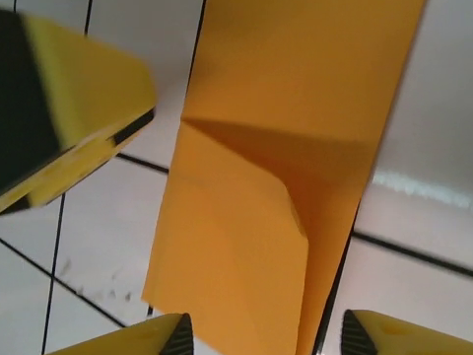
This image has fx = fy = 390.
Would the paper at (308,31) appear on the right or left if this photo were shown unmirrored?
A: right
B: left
A
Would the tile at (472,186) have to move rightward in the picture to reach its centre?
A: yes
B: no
B
